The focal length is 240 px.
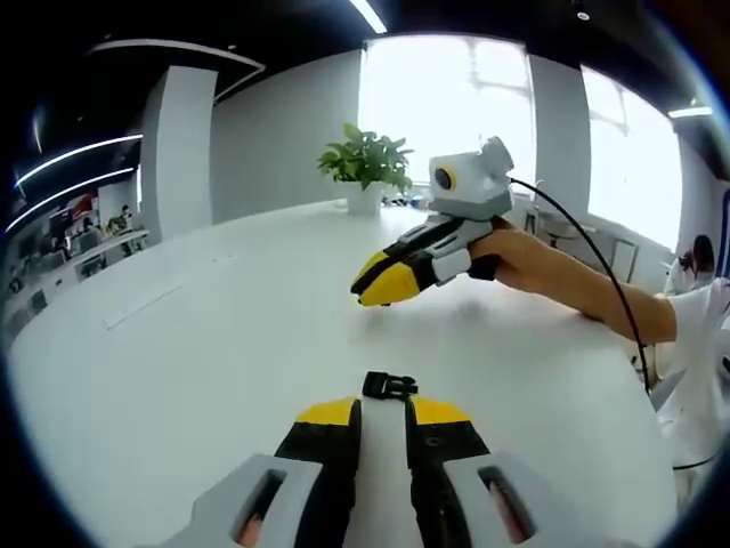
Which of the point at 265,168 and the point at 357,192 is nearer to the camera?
the point at 357,192

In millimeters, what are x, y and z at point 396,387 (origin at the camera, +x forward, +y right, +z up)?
(138, 12, -60)

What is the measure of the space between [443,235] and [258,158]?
10.583 ft

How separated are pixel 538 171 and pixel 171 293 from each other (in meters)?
2.495

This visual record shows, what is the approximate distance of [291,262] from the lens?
358 mm

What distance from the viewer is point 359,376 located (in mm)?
152

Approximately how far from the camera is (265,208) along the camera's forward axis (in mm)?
2754

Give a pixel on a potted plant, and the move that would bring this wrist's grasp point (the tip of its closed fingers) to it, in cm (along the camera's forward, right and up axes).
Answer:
(367, 159), offset (68.6, -2.8, 53.1)

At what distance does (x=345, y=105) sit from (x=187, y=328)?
2691 millimetres

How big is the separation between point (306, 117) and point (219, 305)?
2.828 m

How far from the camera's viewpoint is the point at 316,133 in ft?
7.259

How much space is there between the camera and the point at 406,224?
0.678 meters

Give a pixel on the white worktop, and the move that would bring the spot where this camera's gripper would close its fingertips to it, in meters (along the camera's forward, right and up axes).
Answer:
(205, 343), offset (0.045, -0.146, 0.003)

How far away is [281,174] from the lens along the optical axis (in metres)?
2.518

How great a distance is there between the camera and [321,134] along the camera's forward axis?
220.3 centimetres

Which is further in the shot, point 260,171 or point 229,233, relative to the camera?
point 260,171

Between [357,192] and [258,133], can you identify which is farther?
[258,133]

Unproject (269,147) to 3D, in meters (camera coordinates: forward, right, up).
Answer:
(2.427, -1.323, 1.744)

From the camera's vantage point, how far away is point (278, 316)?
0.215m
